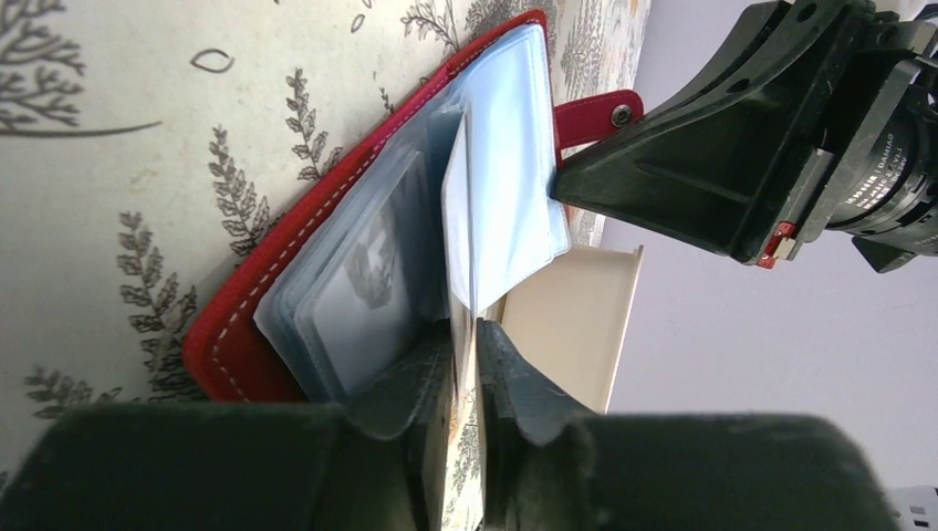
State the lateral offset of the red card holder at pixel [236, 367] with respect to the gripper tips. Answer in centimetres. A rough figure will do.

left: 4

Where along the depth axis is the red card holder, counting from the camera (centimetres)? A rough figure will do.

8

